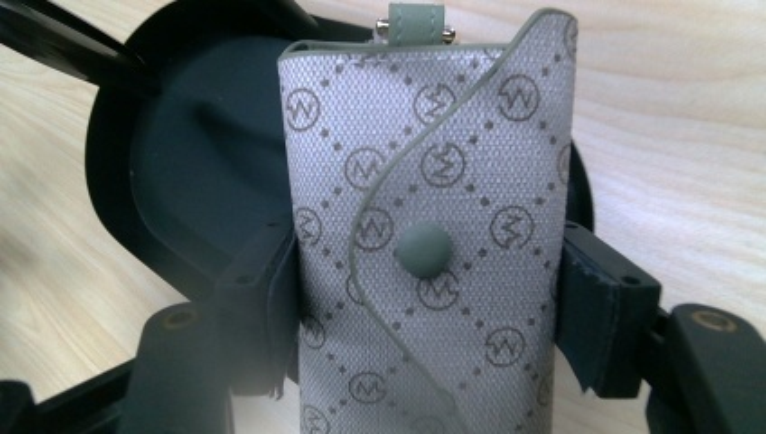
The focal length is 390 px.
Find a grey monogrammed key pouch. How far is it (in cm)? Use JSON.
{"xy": [427, 127], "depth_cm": 7.2}
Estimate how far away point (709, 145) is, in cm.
14.5
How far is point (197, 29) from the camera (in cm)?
25.0
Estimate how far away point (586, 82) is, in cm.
16.5
